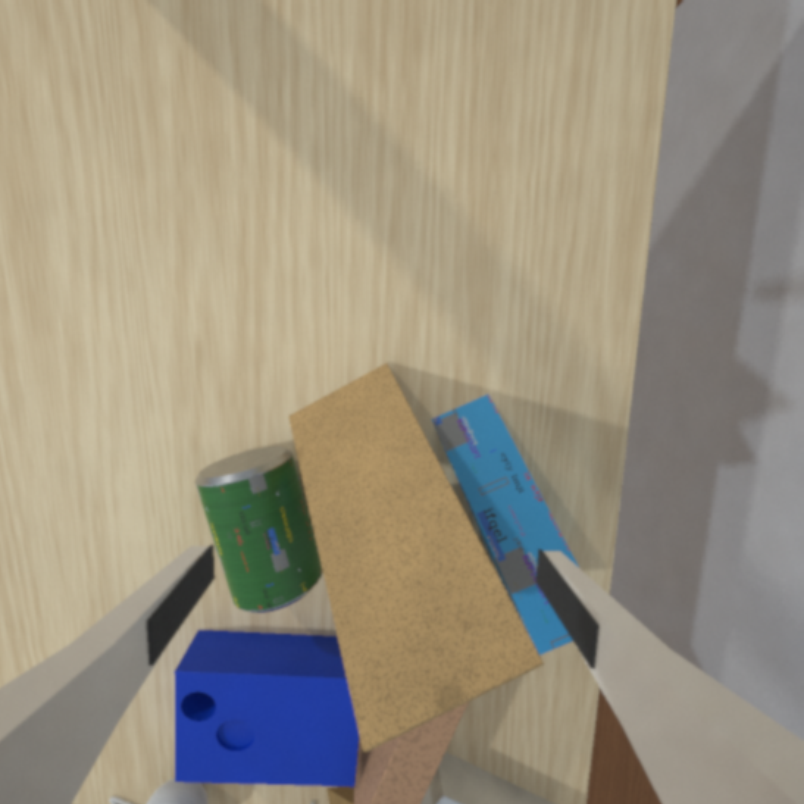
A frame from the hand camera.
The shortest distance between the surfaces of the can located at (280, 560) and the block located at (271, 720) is 6.2 centimetres.
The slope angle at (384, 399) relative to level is 55°.
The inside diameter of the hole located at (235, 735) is 3.2 centimetres.
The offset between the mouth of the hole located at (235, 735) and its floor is 0.5 centimetres.
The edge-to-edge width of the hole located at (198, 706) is 2.9 centimetres.
